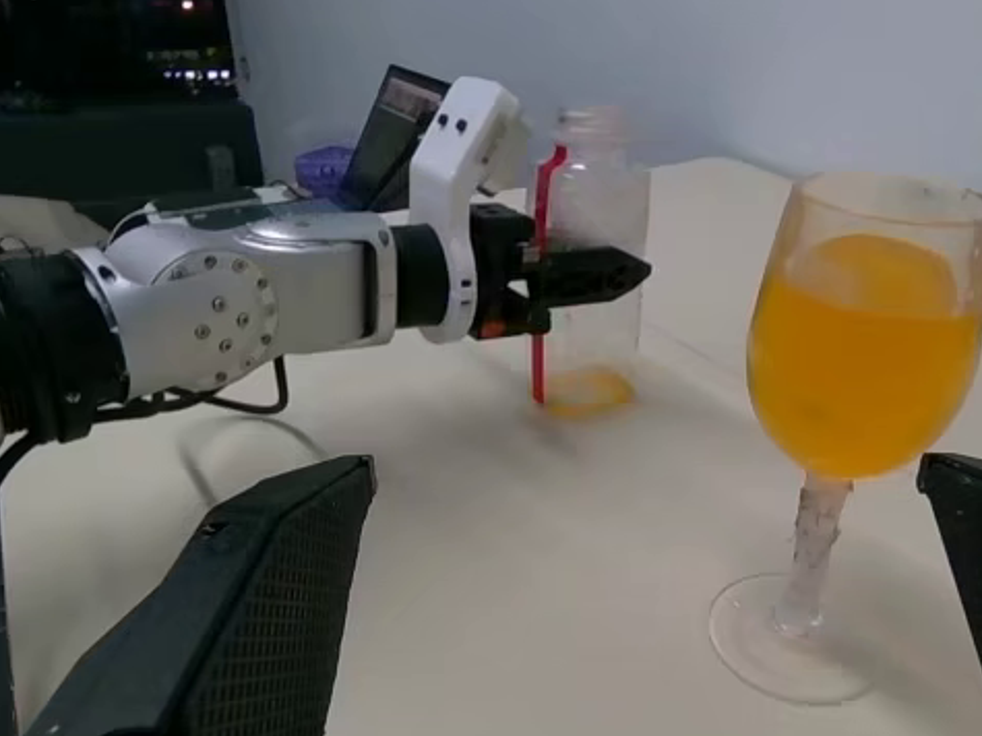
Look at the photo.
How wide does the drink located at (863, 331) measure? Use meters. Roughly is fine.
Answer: 0.06m
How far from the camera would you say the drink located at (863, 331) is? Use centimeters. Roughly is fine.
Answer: 22cm
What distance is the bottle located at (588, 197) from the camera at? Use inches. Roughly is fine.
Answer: 15in
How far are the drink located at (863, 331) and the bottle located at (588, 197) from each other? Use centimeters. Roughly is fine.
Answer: 19cm
